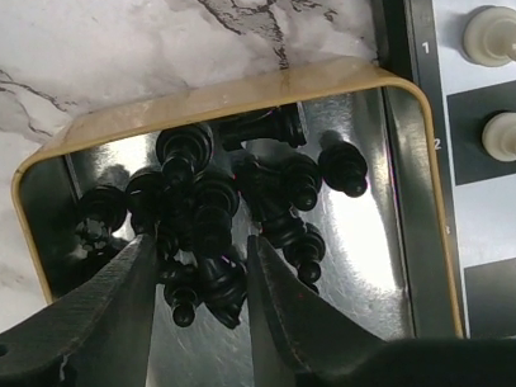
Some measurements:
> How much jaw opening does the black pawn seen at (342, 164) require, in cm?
2.0 cm
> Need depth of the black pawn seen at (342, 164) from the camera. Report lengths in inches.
7.4 in
